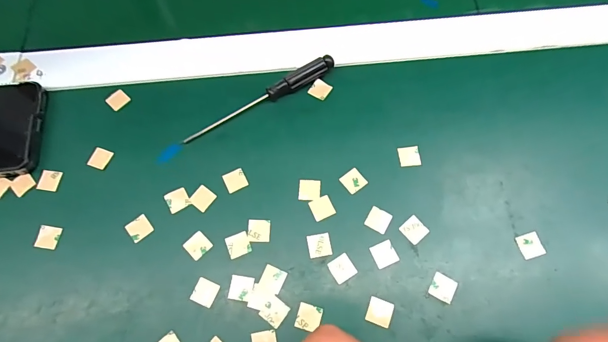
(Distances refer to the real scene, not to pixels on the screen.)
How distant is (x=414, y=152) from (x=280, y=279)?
136 mm

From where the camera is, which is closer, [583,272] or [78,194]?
[583,272]

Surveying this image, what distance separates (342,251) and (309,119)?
10.7cm

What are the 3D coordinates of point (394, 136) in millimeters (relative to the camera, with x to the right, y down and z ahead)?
(70, -26, 278)

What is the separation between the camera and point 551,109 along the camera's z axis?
28.5 cm

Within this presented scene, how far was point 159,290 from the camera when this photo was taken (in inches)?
9.62

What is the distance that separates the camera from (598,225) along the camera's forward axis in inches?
9.85

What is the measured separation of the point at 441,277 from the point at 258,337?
127 millimetres

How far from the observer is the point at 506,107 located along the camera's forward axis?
0.285 m

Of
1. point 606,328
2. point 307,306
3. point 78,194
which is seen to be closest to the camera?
point 606,328

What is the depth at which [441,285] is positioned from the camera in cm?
23.8

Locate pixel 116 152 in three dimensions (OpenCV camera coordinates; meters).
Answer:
(-0.146, -0.014, 0.281)

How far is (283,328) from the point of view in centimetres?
23.2

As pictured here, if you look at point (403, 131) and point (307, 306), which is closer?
point (307, 306)

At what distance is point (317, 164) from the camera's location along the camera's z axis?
0.274 m

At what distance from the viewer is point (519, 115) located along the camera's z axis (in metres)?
0.283

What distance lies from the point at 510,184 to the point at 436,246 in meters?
0.075

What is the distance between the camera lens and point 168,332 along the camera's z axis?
23.2cm

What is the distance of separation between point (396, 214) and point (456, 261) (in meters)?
0.050

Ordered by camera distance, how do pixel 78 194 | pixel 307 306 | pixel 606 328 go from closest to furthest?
pixel 606 328, pixel 307 306, pixel 78 194

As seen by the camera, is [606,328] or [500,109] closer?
[606,328]

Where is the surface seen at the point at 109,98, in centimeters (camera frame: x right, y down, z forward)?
(-15.9, -5.9, 29.4)

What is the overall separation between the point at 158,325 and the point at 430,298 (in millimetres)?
179
